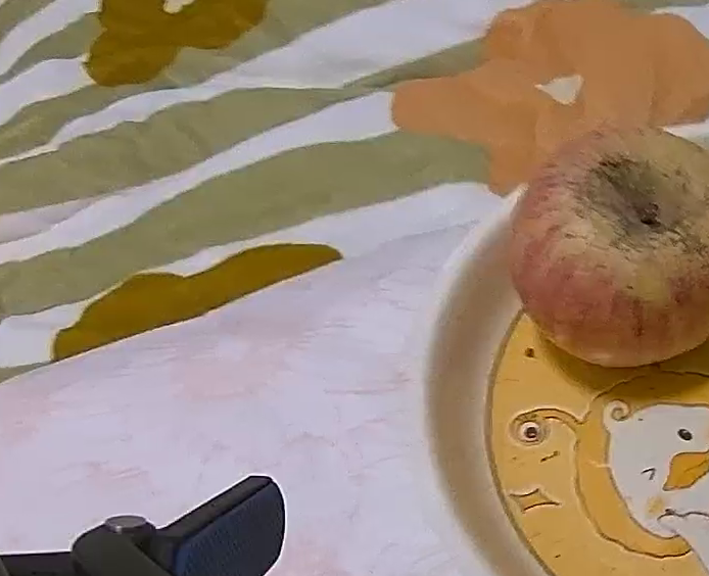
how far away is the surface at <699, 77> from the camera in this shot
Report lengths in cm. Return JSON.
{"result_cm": 56.6}

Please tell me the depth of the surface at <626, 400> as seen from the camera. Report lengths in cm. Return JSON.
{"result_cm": 22.3}

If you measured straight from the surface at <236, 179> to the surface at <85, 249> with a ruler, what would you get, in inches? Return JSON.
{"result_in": 6.2}

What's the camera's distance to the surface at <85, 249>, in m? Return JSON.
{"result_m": 0.664}

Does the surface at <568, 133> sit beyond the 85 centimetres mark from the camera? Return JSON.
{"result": false}

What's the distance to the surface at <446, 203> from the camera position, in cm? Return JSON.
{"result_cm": 55.9}

